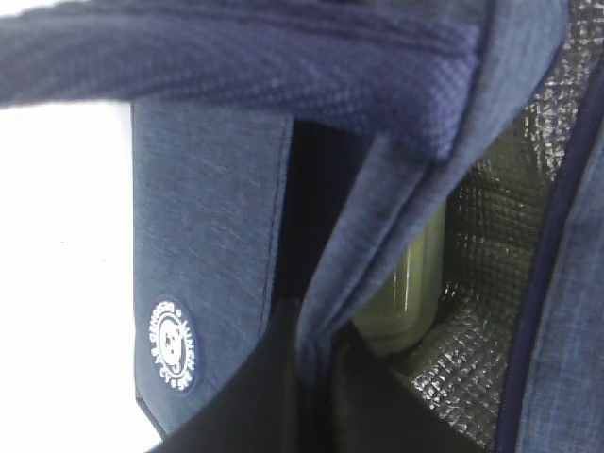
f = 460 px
How much is the distance from the surface at x=34, y=218 to the surface at x=356, y=342? Tell me briefly. Answer: Around 18.8 cm.
How much is the distance from the surface at x=14, y=432 to the surface at x=341, y=374? Tell me briefly. Answer: Around 23.6 cm.
How much is the distance from the surface at x=26, y=207 to the surface at x=247, y=411? Tell me briefly. Answer: Around 19.4 cm.
